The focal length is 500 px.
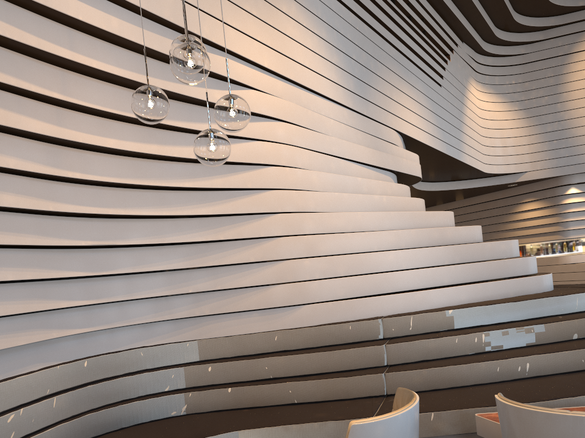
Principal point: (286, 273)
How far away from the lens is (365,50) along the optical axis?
5369 millimetres

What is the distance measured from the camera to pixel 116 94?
289 centimetres

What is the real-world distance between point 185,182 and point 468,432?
2.46 meters

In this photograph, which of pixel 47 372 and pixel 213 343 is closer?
pixel 47 372

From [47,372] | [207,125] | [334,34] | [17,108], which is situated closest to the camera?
[17,108]

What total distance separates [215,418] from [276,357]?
62 cm

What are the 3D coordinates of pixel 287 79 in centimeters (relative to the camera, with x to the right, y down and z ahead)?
(1, -156, 406)

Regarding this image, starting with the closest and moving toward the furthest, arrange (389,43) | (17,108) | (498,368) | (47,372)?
(17,108) < (47,372) < (498,368) < (389,43)

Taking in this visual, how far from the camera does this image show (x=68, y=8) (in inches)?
97.2

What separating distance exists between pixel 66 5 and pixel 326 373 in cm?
281

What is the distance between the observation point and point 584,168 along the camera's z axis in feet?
32.3

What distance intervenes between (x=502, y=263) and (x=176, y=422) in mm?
3238

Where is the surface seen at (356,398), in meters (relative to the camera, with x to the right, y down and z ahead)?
(0.51, 0.91, 3.66)

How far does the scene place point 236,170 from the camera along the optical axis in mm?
3645

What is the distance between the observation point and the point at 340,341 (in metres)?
3.91

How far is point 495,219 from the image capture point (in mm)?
11919

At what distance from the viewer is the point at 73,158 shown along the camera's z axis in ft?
9.22

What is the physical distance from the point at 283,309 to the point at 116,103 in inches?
73.3

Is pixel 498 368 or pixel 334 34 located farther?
pixel 334 34

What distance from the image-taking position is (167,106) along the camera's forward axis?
2.25 meters

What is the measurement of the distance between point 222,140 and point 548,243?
1108 cm

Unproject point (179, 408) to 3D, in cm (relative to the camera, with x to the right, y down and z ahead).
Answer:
(-77, 98, 365)
